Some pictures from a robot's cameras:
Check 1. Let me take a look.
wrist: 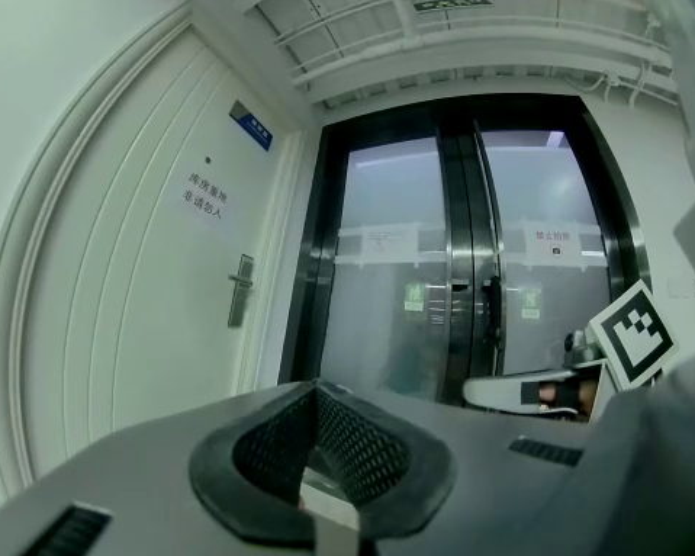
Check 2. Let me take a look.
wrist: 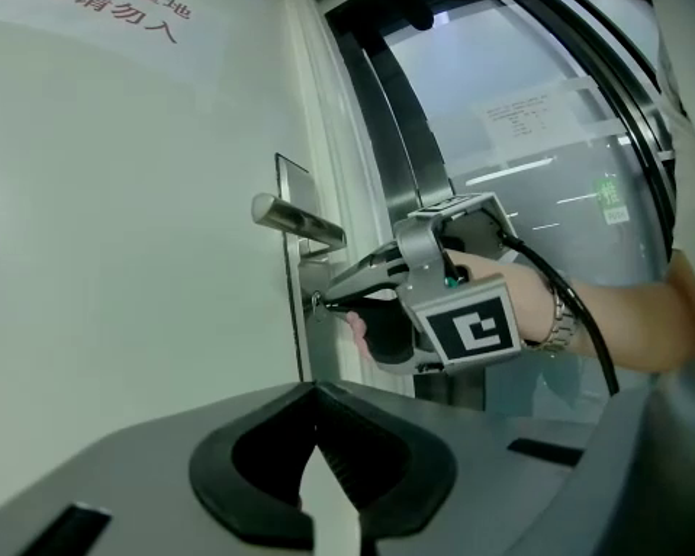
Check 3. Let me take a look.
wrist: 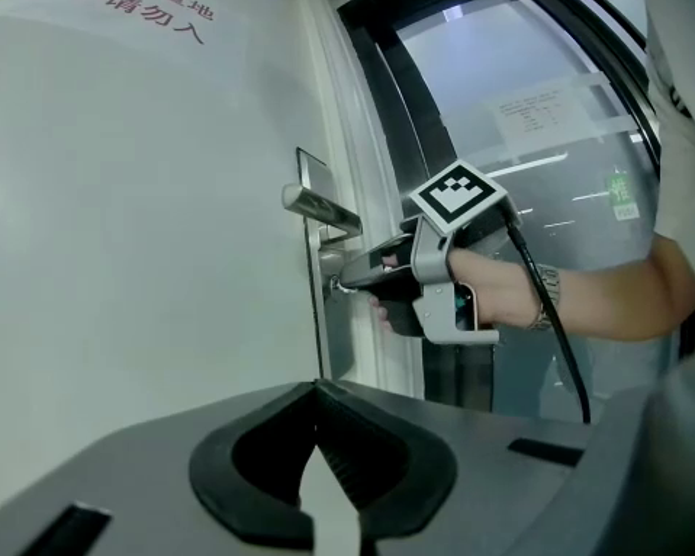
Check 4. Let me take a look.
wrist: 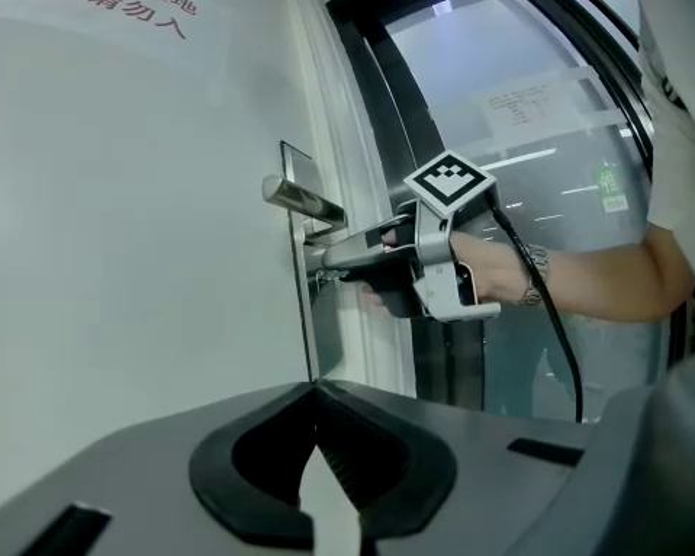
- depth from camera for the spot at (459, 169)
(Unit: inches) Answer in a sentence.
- From the lens, the spot at (459, 169) is about 7.6 inches away.
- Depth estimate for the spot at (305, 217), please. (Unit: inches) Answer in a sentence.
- The estimated depth of the spot at (305, 217) from the camera is 10.7 inches.
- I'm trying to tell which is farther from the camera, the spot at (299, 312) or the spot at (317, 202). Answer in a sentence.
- Between the spot at (299, 312) and the spot at (317, 202), the one lying at greater depth is the spot at (299, 312).
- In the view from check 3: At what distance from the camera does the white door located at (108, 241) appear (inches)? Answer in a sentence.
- The distance from the camera to the white door located at (108, 241) is 3.5 inches.
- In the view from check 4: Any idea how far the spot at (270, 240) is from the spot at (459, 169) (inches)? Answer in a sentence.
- The direct distance between the spot at (270, 240) and the spot at (459, 169) works out to 8.1 inches.
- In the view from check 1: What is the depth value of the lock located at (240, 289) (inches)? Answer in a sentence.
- The range from the camera to the lock located at (240, 289) is 36.0 inches.
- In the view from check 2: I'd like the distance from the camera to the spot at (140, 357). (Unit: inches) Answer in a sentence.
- The camera is separated from the spot at (140, 357) by 3.9 inches.
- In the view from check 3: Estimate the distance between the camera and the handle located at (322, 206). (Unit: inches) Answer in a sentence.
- The estimated depth of the handle located at (322, 206) from the camera is 7.4 inches.
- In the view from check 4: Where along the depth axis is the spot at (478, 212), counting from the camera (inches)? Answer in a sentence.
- The z-distance from the camera to the spot at (478, 212) is 8.5 inches.
